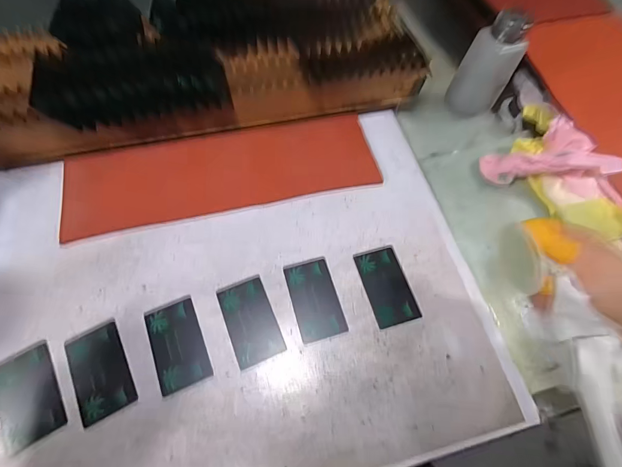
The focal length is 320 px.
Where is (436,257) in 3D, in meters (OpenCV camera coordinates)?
(0.145, 0.027, 0.372)

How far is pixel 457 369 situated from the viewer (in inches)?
12.52

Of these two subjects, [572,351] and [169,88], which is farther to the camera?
[169,88]

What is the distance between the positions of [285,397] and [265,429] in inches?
1.24

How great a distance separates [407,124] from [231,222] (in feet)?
0.96

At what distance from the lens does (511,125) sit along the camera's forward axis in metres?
0.48

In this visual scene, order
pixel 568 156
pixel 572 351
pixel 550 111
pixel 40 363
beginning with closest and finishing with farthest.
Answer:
pixel 572 351 < pixel 40 363 < pixel 568 156 < pixel 550 111

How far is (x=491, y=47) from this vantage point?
0.40m

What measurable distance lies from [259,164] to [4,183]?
31.1 centimetres

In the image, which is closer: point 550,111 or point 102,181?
point 102,181

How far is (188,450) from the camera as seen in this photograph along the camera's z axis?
0.28 m

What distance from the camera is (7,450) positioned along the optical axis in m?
0.28

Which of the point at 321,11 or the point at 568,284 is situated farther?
the point at 321,11

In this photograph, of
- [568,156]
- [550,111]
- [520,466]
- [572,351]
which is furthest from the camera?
[550,111]

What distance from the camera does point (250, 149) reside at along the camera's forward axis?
44.6 cm

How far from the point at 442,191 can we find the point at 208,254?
0.30m

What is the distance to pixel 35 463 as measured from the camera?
0.28 m

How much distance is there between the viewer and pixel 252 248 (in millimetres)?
372

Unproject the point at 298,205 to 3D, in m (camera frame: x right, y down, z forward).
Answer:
(-0.016, -0.035, 0.397)

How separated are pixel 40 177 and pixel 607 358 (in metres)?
0.59

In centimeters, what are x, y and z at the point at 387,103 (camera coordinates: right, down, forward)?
(10.8, -18.6, 46.0)

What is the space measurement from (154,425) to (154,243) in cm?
18.3

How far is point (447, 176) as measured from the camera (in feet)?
1.41
